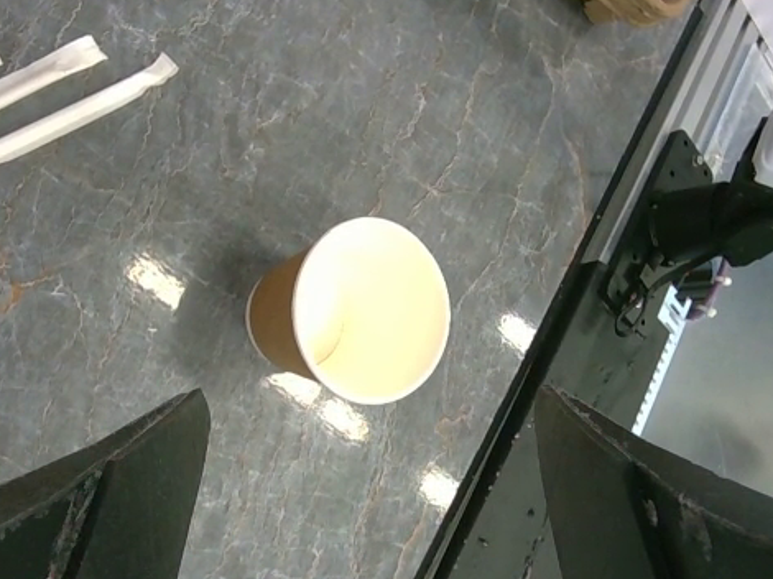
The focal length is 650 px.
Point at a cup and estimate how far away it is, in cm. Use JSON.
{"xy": [351, 316], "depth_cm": 38.9}
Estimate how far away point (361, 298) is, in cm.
37.7
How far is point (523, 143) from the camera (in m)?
0.498
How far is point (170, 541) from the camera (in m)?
0.121
